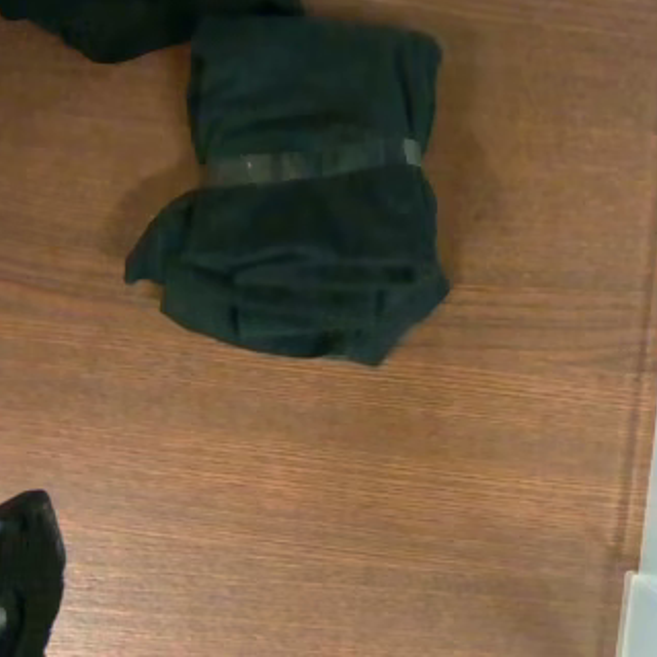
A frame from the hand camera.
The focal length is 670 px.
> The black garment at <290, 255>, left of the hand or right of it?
The black garment at <290, 255>? left.
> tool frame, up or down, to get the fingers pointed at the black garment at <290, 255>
Go down.
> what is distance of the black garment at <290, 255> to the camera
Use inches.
Close to 11.3 inches.
